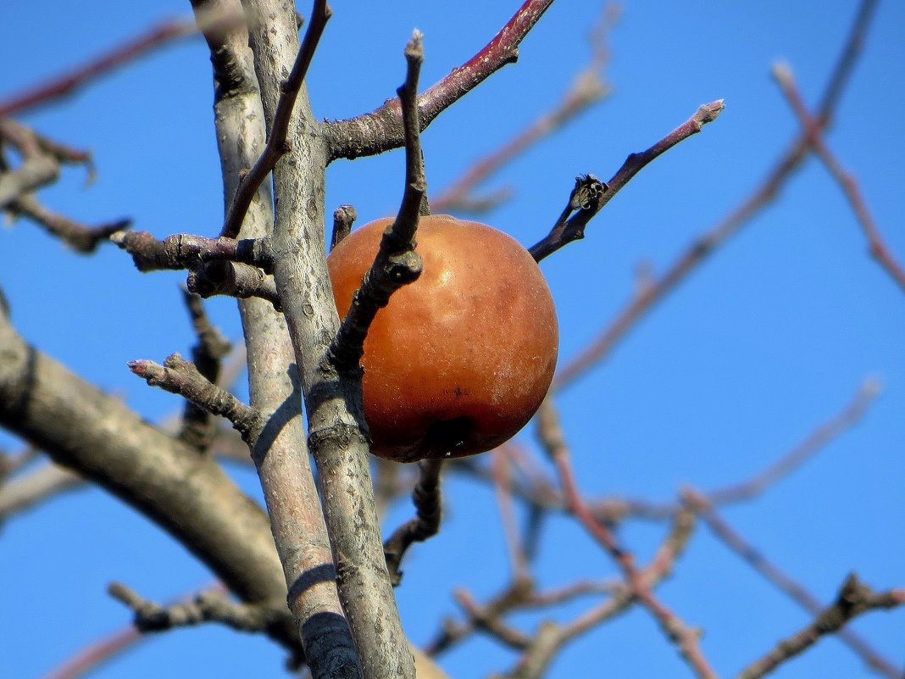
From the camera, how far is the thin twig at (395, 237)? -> 41.2 cm.
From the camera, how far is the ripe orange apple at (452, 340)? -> 49.0 cm.
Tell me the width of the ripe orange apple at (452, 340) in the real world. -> 6.9 cm.
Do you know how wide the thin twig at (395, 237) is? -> 0.7 cm.
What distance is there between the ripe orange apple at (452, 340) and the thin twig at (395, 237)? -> 8.4 cm.
